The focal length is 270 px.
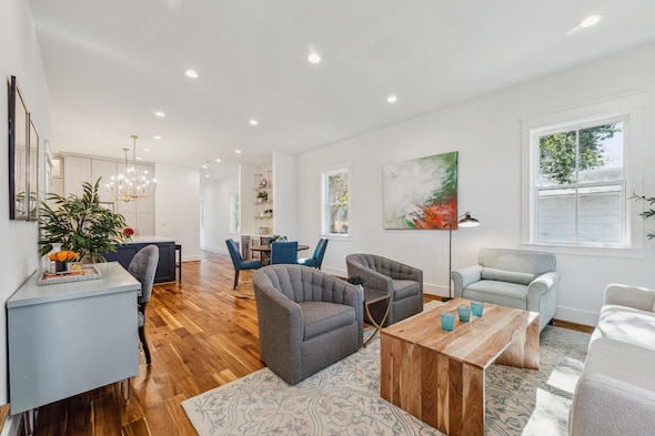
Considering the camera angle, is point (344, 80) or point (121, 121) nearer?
point (344, 80)

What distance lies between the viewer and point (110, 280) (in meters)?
2.00

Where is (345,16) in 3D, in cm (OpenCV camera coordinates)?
(16, -173, 239)

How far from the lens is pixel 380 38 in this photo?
266cm

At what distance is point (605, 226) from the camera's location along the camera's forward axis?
2979 millimetres

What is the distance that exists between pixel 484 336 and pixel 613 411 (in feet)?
2.75

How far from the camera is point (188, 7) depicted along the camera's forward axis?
2.30 meters

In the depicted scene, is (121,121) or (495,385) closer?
(495,385)

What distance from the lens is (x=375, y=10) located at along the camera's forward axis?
233cm

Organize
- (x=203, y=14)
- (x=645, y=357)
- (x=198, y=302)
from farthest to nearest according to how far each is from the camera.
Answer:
1. (x=198, y=302)
2. (x=203, y=14)
3. (x=645, y=357)

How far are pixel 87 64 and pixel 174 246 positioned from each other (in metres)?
3.25

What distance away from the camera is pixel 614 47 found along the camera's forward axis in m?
2.78

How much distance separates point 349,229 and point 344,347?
3.59m

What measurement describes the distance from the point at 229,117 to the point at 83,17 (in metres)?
2.21

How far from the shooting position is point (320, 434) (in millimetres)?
1535

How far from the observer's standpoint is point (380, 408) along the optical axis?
1.74m

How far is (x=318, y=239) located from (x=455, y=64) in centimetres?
440

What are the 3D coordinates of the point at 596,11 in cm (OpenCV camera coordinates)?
(228, -174, 230)

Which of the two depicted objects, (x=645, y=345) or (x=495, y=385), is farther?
(x=495, y=385)

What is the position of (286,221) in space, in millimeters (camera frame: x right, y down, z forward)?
(-1005, 97, 6869)

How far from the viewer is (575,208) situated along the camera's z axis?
10.4 ft

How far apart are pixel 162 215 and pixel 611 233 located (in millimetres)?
9387

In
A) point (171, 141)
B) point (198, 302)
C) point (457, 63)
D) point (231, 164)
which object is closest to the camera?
point (457, 63)
